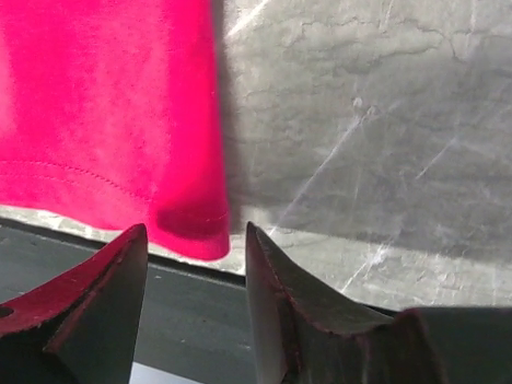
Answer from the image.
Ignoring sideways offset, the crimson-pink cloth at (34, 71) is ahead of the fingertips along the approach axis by 3 centimeters.
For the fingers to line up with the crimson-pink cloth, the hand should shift 5 centimeters to the left.
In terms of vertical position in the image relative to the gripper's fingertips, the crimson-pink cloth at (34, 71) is further up.
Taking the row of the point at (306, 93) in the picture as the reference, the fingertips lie below it.
